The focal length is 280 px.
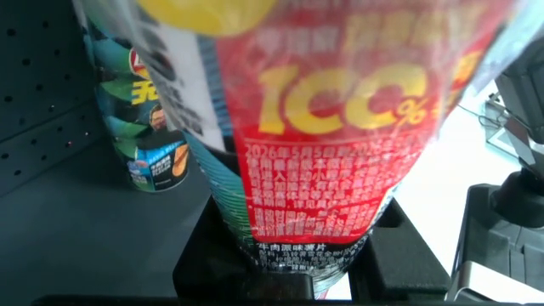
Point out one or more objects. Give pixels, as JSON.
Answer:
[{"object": "held can", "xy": [150, 127]}]

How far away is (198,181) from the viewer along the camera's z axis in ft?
0.917
